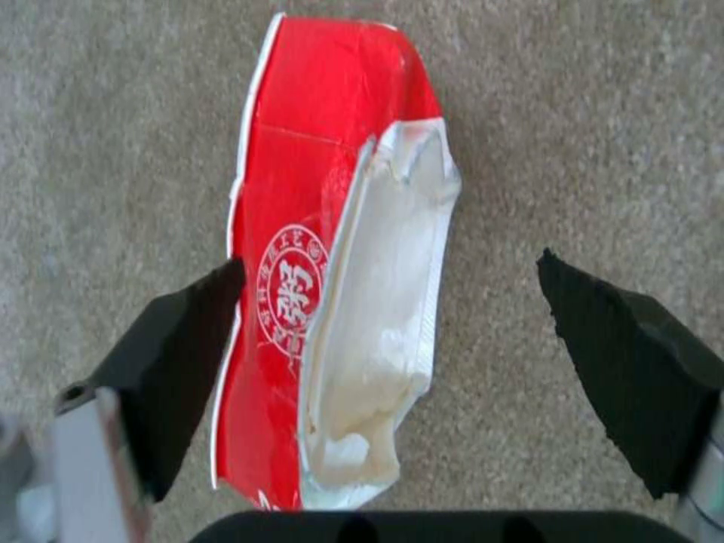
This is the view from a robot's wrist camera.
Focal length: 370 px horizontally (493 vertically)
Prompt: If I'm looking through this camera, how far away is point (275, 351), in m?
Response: Maybe 0.143 m.

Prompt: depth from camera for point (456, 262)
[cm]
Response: The camera is 15.3 cm from point (456, 262).

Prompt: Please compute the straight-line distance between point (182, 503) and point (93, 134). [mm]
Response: Approximately 180 mm.

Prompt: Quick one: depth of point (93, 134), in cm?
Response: Approximately 23.1 cm.

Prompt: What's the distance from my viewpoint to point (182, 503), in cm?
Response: It's about 20.9 cm away.

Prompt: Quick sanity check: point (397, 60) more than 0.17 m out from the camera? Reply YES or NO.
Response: NO

